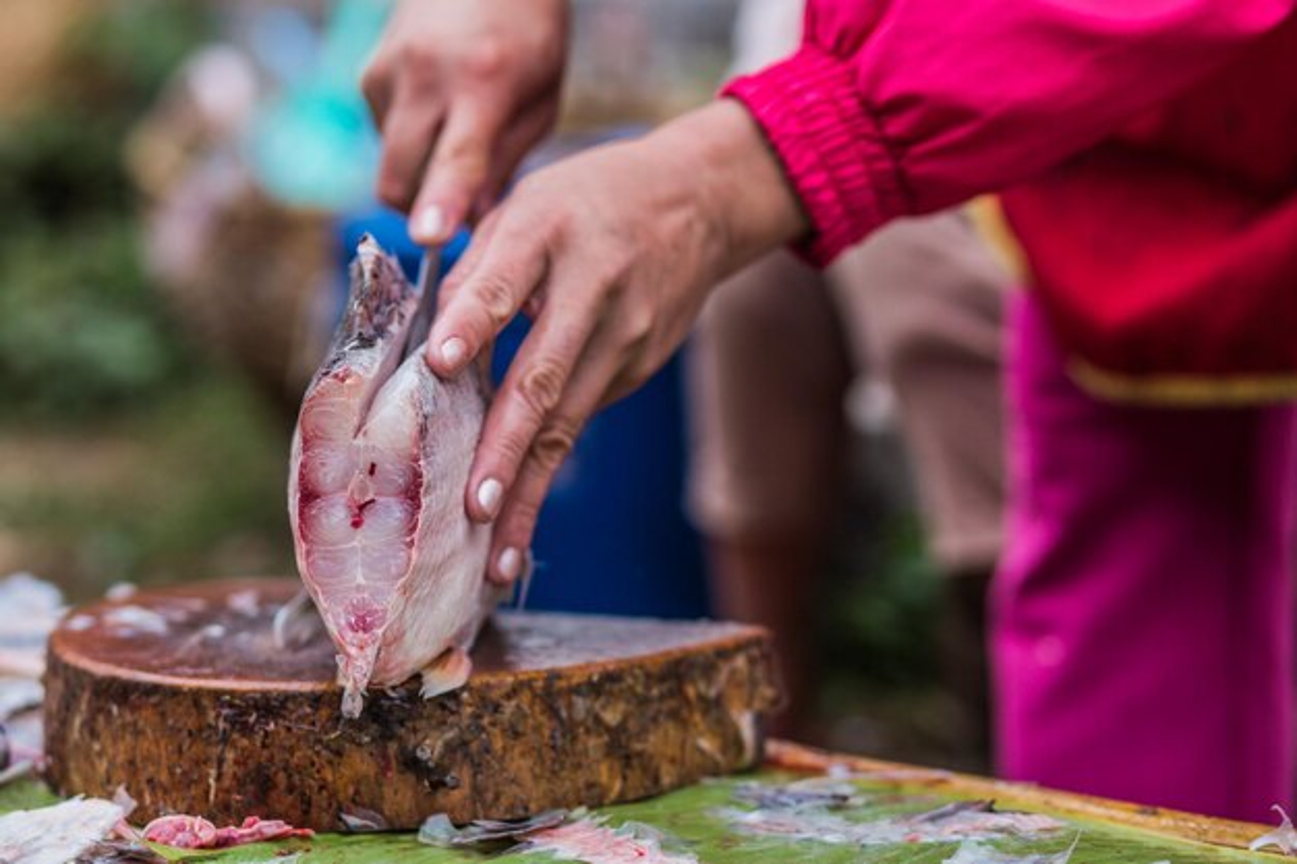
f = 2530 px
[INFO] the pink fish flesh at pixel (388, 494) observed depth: 37.3 in.
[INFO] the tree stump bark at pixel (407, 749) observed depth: 38.2 in.
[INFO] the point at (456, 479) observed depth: 38.5 in.
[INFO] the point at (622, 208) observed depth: 40.3 in.
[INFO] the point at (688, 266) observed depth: 41.3 in.
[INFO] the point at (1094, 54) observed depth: 40.3 in.
